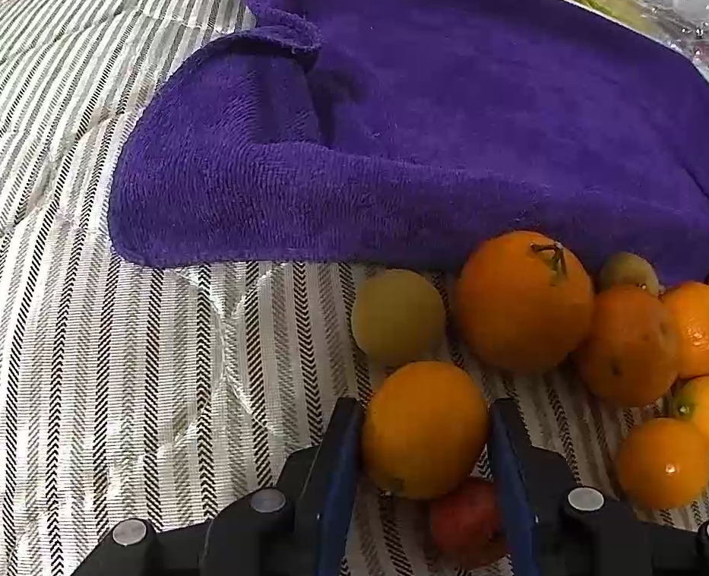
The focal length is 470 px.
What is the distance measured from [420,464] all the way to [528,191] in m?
0.090

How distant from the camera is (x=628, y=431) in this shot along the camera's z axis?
0.460ft

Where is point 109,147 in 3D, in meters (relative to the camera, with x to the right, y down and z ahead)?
(-0.101, -0.056, 0.165)

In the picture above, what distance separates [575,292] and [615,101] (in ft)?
0.688

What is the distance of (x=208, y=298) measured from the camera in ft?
0.462

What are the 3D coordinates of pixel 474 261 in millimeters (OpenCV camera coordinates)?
(35, -8, 134)

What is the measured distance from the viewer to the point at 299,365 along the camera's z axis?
13.5cm

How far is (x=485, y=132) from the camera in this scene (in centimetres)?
20.1

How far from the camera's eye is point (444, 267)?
15.8cm

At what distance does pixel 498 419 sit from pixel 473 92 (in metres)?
0.177

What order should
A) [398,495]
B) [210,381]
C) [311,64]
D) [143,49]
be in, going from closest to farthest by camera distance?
[398,495], [210,381], [311,64], [143,49]

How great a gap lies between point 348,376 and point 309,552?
70 millimetres

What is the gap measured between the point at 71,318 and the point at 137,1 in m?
0.218

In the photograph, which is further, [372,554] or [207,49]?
[207,49]

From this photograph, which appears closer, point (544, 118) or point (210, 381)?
point (210, 381)

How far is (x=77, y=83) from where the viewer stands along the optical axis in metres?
0.182

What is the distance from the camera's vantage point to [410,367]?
115mm

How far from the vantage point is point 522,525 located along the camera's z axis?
0.234ft

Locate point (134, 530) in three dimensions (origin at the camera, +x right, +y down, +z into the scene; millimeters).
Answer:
(-40, 42, 68)

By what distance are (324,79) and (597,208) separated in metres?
0.128

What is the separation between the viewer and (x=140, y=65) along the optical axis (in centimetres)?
19.4

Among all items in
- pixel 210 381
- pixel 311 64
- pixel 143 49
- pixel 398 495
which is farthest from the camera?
pixel 143 49

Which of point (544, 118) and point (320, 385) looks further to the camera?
point (544, 118)
